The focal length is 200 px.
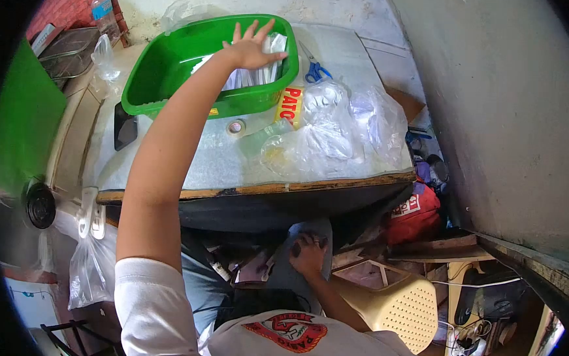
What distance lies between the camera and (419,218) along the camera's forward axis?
97.9cm

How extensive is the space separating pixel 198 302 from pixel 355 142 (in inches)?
22.21

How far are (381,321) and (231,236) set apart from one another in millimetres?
790

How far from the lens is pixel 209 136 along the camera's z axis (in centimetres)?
41.9

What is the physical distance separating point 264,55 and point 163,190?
0.279 m

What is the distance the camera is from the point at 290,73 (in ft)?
1.071

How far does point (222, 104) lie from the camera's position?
0.395 meters

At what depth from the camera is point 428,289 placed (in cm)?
45.8

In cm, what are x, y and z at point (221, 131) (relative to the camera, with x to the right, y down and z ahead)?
(-13.9, -10.2, 42.0)

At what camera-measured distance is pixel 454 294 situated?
49.4 cm

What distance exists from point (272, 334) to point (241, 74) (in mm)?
473

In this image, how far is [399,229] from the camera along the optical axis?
102.7 cm

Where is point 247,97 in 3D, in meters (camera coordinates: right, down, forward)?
(-0.079, -0.167, 0.392)

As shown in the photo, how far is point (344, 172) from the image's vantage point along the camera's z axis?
1.341ft

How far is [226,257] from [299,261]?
1.885 feet

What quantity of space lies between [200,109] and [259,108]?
0.217m

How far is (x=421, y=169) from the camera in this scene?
101.5cm

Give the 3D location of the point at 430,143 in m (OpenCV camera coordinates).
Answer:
(1.159, -0.281, 1.270)
